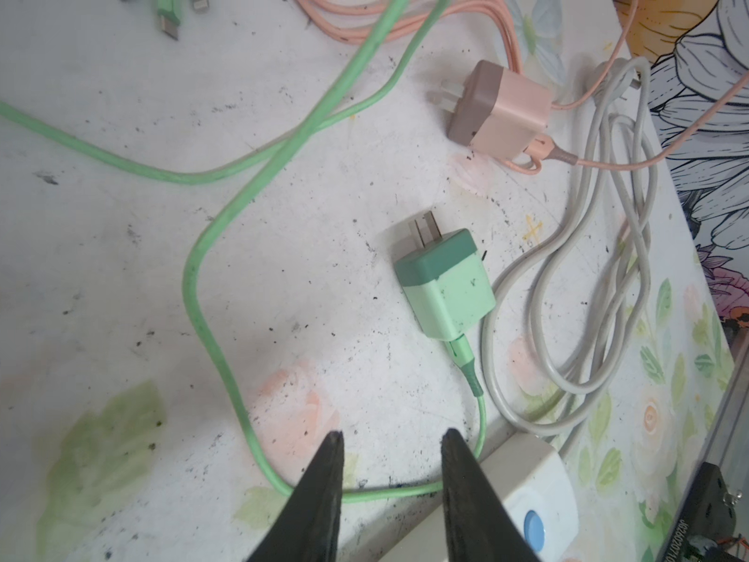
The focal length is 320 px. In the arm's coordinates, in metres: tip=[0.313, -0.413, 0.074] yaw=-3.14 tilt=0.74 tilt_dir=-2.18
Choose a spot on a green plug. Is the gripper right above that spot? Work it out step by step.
Green plug: at (441, 274)
Going straight down, the gripper lands at: (332, 398)
Offset right in the picture ≈ 0.047 m
Offset up in the picture ≈ 0.056 m
Picture right, in the arm's axes = (cos(yaw), sin(yaw)) = (cos(-3.14), sin(-3.14)) = (-1.000, -0.002)
Picture up, in the arm's axes = (-sin(yaw), cos(yaw)) = (0.002, -1.000)
Move = offset right * picture right + offset up * picture up = 0.047 * (-1.000, -0.002) + 0.056 * (0.002, -1.000) = (-0.047, -0.056) m
Target = tip + move = (0.313, -0.413) + (-0.047, -0.056) = (0.266, -0.469) m
Length of the move = sqrt((-0.047)^2 + (-0.056)^2) = 0.073 m
Lined up (within 0.02 m)? 0.073 >= 0.02, so no
